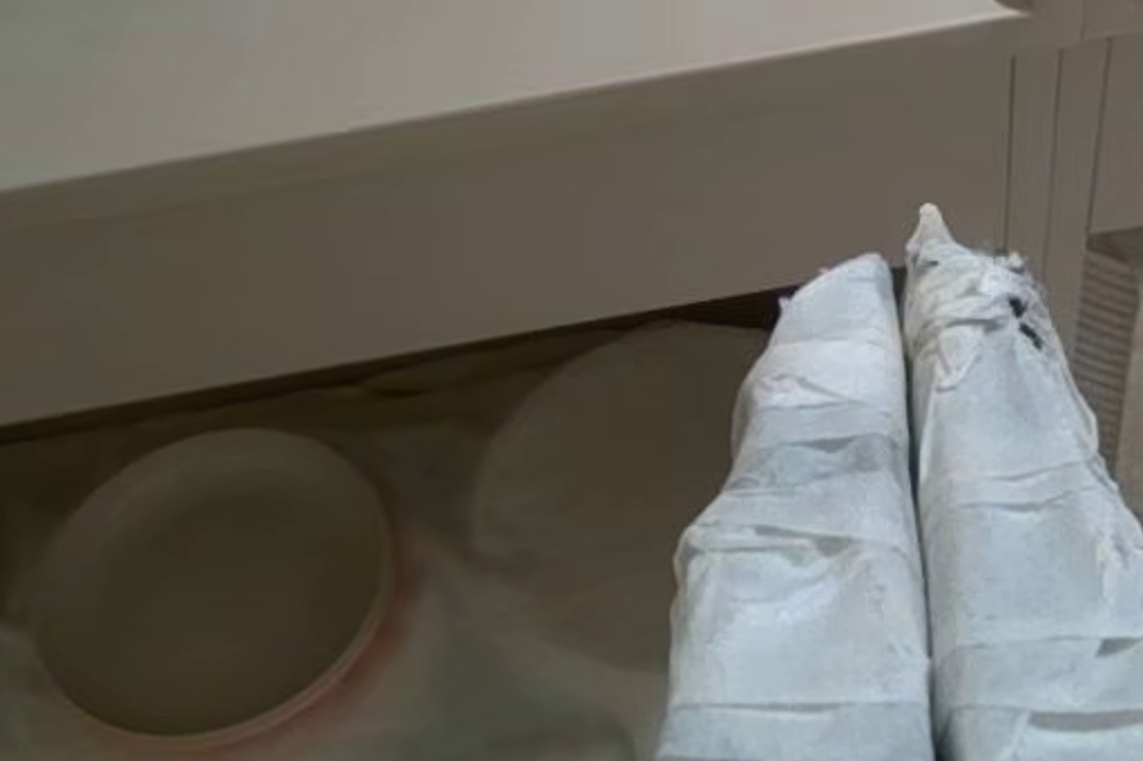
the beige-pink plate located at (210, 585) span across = 192 millimetres
